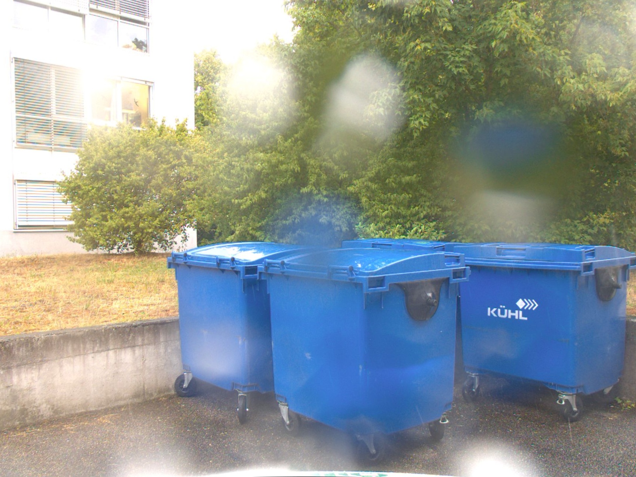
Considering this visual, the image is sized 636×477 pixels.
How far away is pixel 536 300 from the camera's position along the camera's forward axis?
17.0ft

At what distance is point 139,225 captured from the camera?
47.6ft

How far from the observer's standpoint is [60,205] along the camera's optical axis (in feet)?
58.1

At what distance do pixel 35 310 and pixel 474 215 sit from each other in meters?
6.33

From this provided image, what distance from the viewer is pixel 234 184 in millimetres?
10598

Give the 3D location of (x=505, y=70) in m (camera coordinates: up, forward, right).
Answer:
(2.16, 8.68, 2.51)

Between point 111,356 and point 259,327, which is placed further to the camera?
point 111,356

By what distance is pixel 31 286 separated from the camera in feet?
30.8

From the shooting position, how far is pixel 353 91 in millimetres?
10159

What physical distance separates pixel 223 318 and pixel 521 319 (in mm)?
2407

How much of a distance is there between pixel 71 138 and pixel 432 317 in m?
16.2

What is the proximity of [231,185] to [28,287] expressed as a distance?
347cm

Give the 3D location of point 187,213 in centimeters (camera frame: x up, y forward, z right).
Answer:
(55, 1463, -300)

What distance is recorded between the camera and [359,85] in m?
9.86

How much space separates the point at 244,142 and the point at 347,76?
2.12 m

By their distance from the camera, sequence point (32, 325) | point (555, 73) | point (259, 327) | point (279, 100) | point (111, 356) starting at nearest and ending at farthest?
point (259, 327) → point (111, 356) → point (32, 325) → point (555, 73) → point (279, 100)

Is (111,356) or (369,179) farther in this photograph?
(369,179)

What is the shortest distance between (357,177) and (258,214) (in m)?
1.96

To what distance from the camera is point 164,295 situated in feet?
26.1

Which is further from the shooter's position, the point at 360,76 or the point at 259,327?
the point at 360,76

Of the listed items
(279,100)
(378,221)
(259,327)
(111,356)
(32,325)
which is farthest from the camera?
(279,100)

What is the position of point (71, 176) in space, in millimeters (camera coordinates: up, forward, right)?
(1651, 17855, -6926)

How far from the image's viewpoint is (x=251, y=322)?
4941 mm
